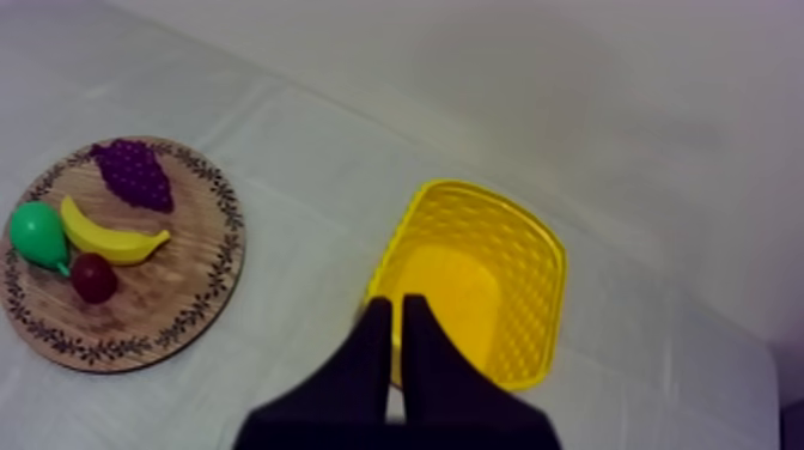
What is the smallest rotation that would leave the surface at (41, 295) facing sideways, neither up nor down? Approximately 80°
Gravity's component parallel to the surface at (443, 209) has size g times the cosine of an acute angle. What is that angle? Approximately 6°
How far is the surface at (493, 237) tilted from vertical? Approximately 7°
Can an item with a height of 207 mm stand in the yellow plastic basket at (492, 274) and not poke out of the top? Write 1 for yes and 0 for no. 0
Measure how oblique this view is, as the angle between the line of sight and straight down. Approximately 39°
